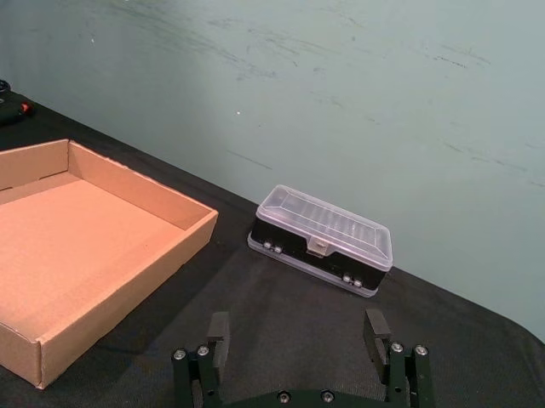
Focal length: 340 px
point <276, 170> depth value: 74.7 cm.
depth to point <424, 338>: 33.9 cm.
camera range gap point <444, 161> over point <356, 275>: 26.0 cm.
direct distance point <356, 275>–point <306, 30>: 48.3 cm.
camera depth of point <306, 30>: 62.4 cm.
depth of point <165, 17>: 70.8 cm.
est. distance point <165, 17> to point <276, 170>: 40.3 cm.
